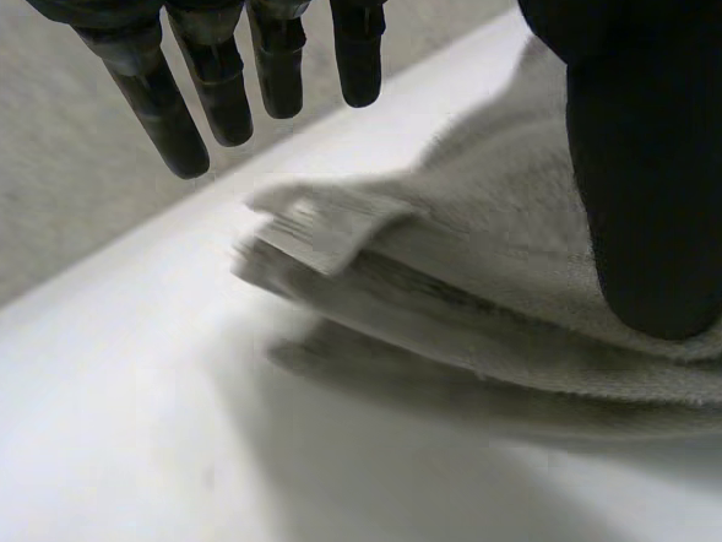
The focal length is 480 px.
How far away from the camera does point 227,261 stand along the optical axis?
1.525 feet

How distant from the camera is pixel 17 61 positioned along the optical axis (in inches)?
20.47

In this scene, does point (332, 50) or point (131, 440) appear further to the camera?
point (332, 50)

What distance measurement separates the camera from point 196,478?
0.290 metres

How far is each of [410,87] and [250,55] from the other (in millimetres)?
220

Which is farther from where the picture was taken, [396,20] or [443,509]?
[396,20]

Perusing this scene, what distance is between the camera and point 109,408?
0.361 metres

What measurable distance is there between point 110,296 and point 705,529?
0.503 m

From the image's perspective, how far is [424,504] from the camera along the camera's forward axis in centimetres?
22.8

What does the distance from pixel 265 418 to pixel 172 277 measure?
23.1 centimetres

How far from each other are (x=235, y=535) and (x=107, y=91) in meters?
0.522

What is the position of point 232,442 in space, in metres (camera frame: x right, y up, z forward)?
(-0.080, -0.107, 0.301)

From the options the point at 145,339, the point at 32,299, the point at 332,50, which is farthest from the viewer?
the point at 332,50

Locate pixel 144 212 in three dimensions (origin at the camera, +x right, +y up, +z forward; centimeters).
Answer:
(-27.4, 7.4, 61.3)

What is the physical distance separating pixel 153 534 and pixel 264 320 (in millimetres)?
156

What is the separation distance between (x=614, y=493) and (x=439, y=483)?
77 millimetres

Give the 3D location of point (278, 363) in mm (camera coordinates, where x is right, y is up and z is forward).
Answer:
(-57, -64, 334)

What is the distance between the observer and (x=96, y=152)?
57.4 cm

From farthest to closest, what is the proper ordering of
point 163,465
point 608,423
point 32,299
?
point 32,299
point 163,465
point 608,423

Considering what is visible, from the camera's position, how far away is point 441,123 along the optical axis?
552mm

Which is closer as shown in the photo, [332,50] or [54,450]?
[54,450]

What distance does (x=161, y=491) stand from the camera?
29.2 centimetres

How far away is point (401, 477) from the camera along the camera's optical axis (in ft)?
0.796
